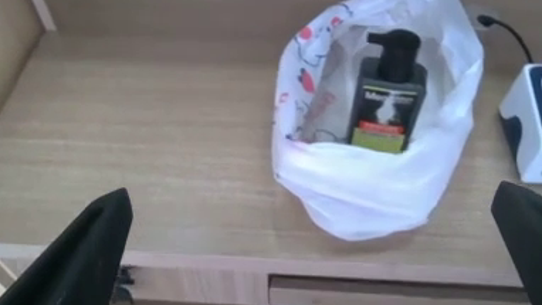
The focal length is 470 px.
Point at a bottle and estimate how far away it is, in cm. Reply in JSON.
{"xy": [390, 90], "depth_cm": 41.7}
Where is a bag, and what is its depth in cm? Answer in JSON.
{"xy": [369, 192], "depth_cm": 39.3}
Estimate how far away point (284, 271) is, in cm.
44.3
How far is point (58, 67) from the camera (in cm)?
57.2
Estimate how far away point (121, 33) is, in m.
0.61
